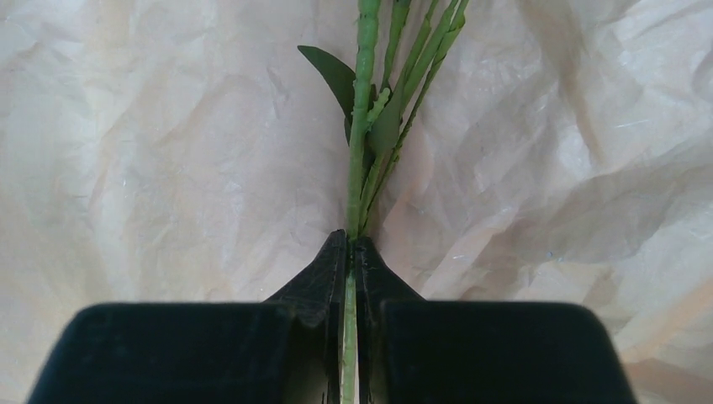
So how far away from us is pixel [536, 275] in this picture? About 13.1 cm
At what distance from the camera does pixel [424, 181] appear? About 13.6 cm
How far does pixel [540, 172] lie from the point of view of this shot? About 12.4 cm
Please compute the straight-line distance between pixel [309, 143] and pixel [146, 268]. About 11.6 cm
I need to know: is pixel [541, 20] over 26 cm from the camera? No
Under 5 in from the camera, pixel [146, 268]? No
